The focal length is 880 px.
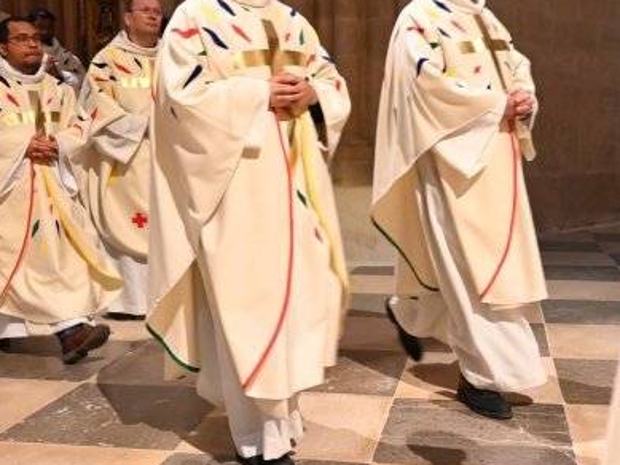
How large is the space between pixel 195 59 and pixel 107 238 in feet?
9.20

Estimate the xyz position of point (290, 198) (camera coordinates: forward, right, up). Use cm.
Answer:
(287, -6, 11)

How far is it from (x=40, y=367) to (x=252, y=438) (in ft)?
6.18

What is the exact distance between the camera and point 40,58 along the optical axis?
15.6 feet

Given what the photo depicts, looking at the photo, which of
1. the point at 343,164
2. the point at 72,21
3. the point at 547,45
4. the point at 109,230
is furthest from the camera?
the point at 72,21

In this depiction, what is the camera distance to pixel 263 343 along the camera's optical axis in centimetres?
274

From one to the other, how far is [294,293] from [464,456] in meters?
0.82

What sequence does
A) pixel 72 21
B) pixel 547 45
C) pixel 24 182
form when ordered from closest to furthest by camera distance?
1. pixel 24 182
2. pixel 547 45
3. pixel 72 21

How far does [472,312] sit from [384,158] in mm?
765

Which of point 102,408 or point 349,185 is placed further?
point 349,185

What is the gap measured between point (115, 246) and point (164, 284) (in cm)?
264

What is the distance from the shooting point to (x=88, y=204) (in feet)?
18.7

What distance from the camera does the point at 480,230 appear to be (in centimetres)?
335

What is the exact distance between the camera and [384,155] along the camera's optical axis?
368 centimetres

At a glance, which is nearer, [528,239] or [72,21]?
[528,239]

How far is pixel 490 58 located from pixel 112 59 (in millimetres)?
2699

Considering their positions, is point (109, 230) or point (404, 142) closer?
point (404, 142)

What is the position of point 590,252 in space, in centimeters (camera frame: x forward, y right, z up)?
(751, 245, -18)

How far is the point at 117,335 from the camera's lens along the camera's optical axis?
5095mm

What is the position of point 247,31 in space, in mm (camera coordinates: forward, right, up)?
(2983, -209, 685)

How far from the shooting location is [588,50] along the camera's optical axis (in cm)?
896

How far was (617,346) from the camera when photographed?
14.3ft

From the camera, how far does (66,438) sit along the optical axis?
331 centimetres
